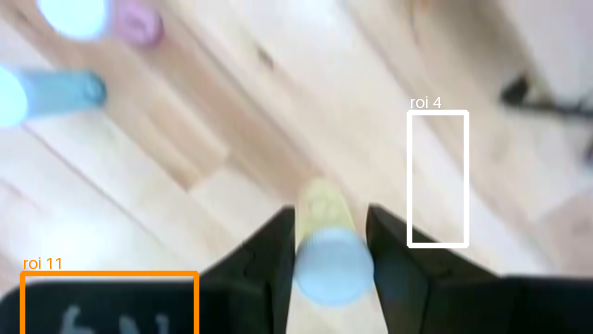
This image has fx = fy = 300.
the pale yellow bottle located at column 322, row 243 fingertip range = 21 mm.
